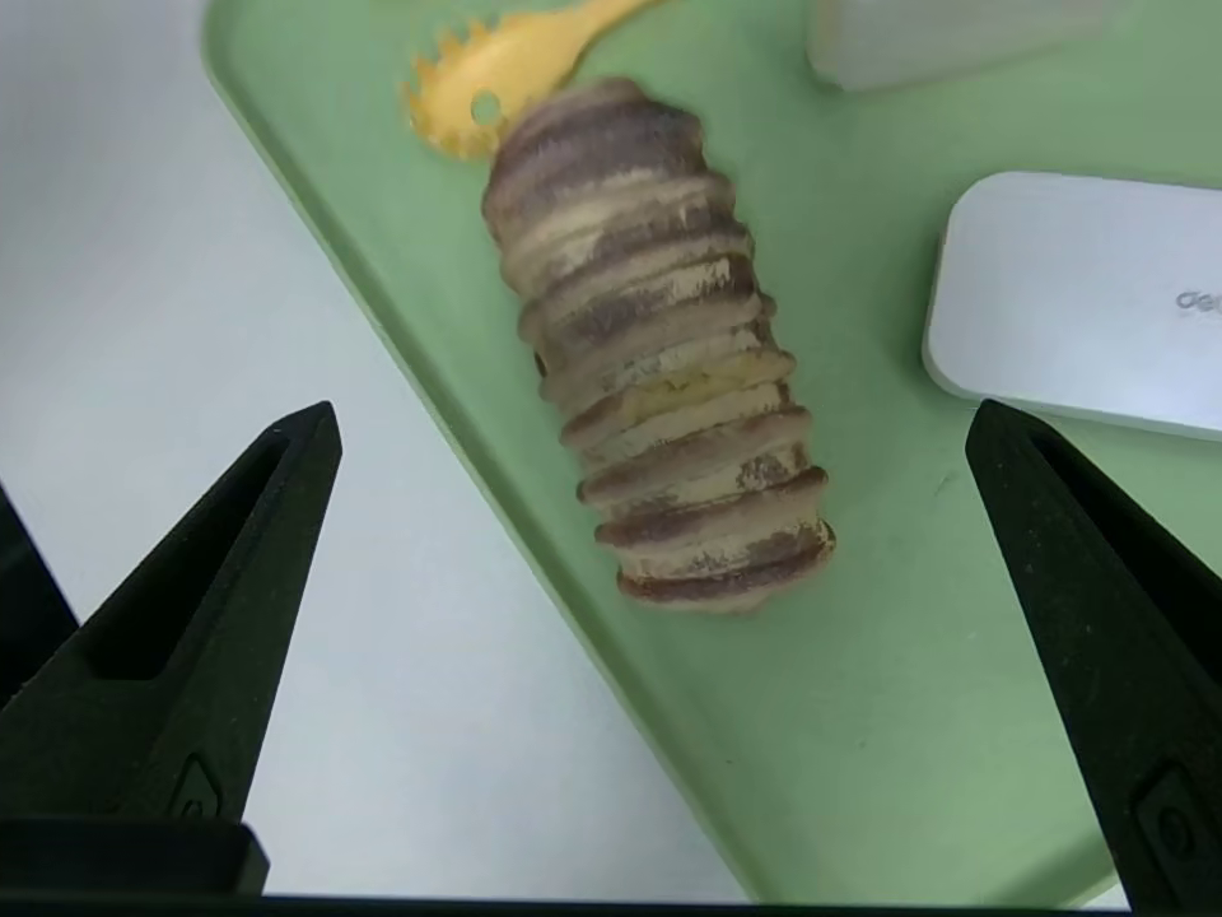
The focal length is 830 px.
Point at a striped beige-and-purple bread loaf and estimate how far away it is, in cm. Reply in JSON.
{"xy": [626, 246], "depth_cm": 22.2}
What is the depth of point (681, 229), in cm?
22.3
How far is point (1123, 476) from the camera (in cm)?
24.4
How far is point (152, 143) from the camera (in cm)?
28.9
